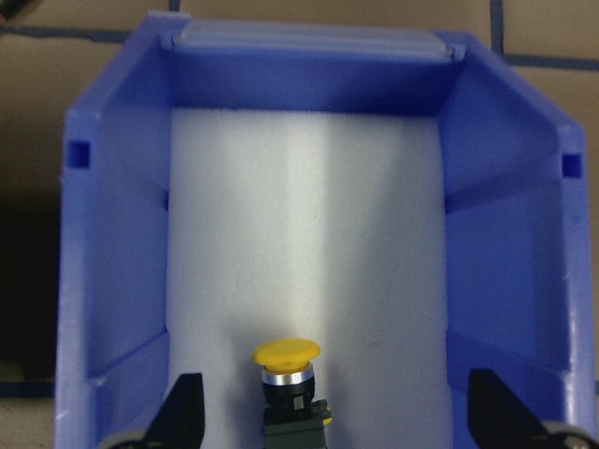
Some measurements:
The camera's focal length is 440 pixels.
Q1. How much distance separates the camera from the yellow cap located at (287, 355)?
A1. 235mm

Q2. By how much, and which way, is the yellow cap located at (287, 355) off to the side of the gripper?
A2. Left by 19mm

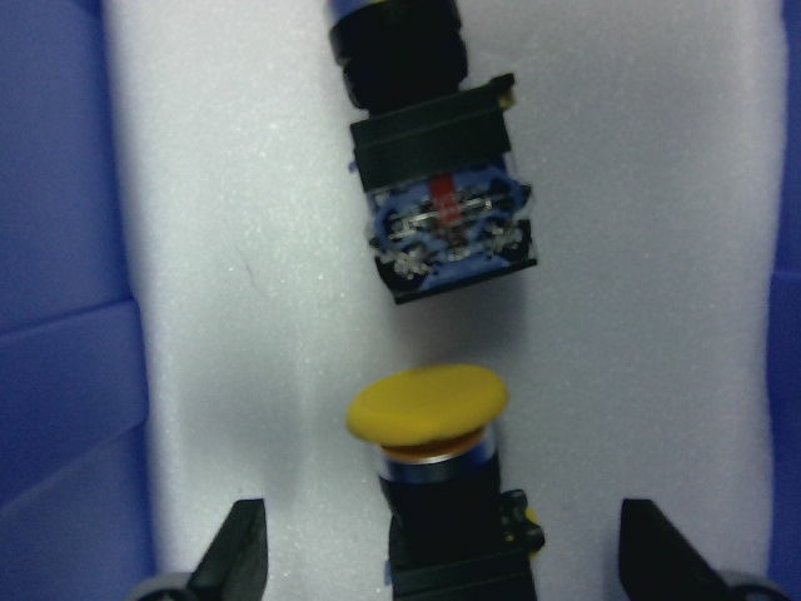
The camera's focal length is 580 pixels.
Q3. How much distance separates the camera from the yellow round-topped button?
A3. 136mm

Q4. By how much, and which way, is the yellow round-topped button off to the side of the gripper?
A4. Left by 8mm

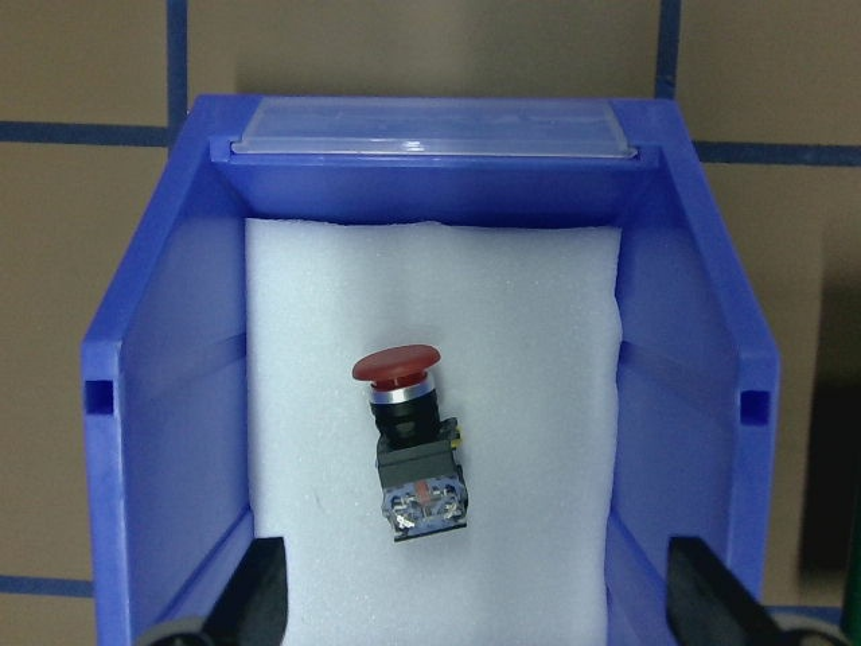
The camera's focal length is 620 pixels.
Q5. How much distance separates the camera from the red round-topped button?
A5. 258mm

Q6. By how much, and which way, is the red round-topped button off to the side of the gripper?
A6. Left by 30mm

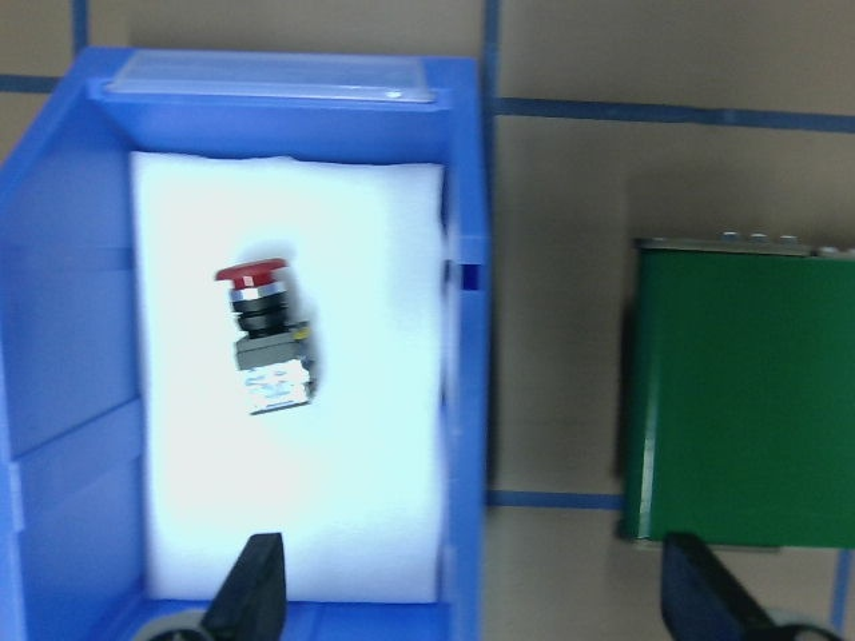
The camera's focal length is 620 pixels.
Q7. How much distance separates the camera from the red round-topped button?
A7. 322mm

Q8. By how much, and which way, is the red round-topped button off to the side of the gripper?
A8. Left by 109mm

